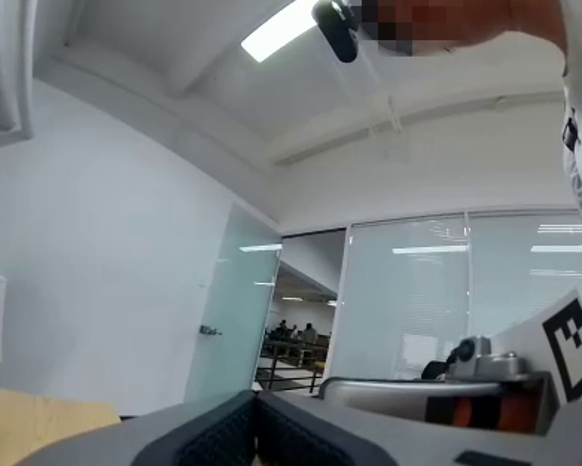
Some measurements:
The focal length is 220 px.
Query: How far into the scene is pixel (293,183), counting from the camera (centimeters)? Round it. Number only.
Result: 324
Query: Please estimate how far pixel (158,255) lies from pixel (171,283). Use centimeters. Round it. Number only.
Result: 28
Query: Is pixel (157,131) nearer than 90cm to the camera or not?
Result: No
